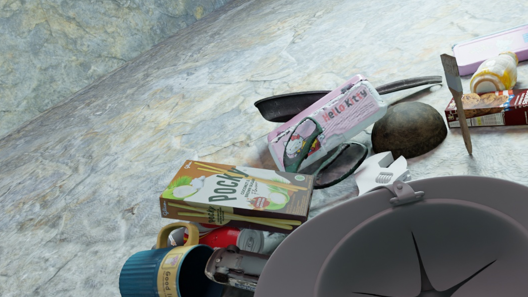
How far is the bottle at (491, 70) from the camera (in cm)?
74.6
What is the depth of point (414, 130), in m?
0.701
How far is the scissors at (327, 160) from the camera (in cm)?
68.4
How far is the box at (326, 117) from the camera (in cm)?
76.5
